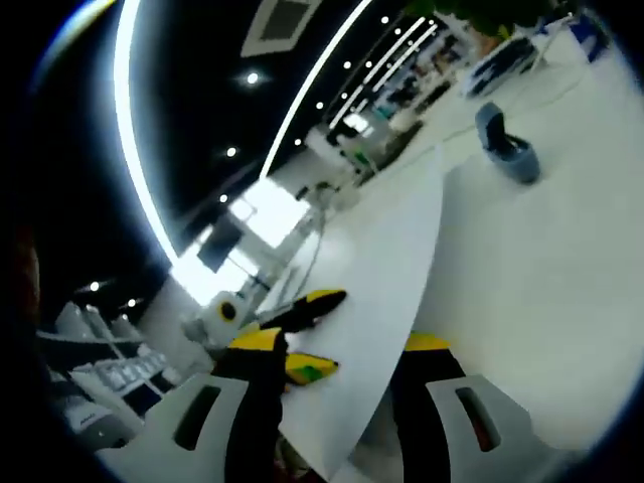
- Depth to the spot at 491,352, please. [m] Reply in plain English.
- The camera is 0.07 metres from the spot at 491,352.
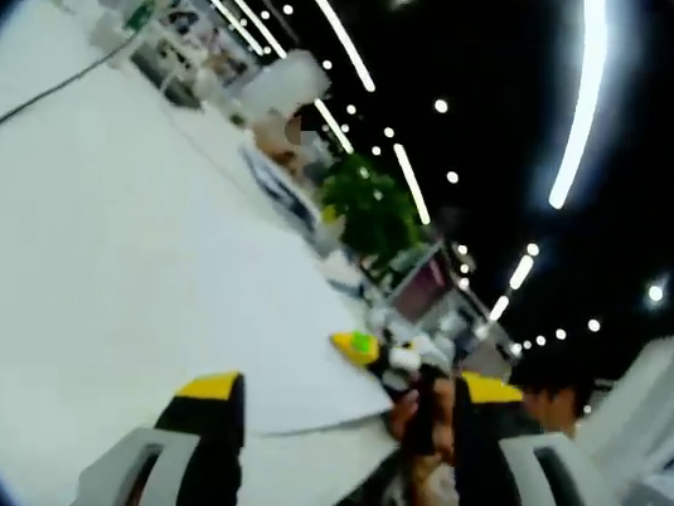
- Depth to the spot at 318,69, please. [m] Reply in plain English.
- The camera is 4.86 metres from the spot at 318,69.
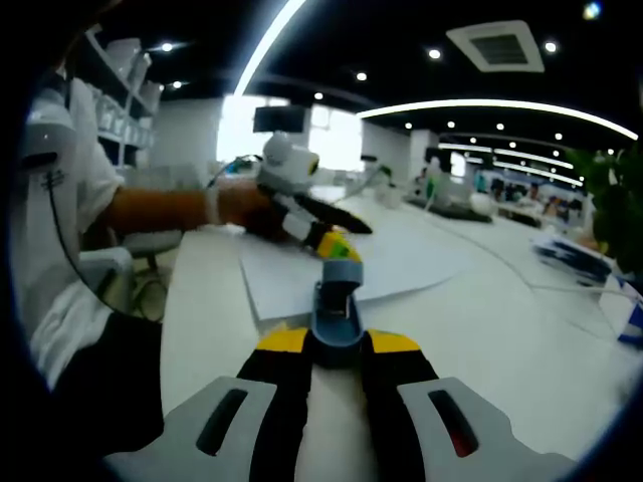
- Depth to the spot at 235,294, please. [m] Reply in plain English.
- The camera is 0.16 metres from the spot at 235,294.
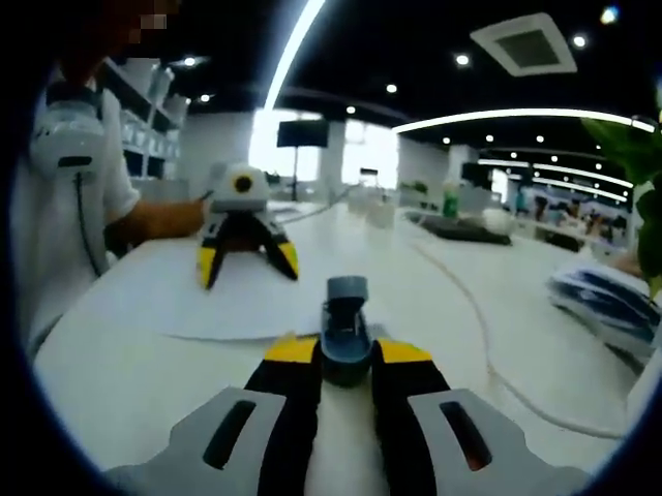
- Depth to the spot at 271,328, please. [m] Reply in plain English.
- The camera is 0.15 metres from the spot at 271,328.
